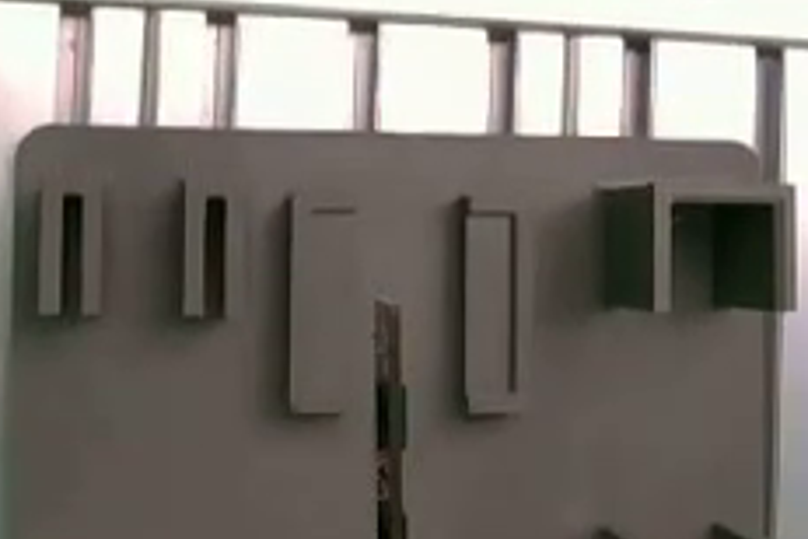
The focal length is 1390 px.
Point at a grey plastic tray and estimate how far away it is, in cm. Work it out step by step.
Position in the image: (585, 288)
Edge pixels: (12, 500), (767, 518)
Size in pixels = sqrt((767 - 12)^2 + (518 - 500)^2) = 755 px
True size: about 20.8 cm
Depth = focal length * true size / size in pixels = 1390 * 20.8 / 755 = 38.3 cm
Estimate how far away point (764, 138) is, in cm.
40.1
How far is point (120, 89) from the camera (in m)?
0.377
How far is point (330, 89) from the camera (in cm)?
38.3
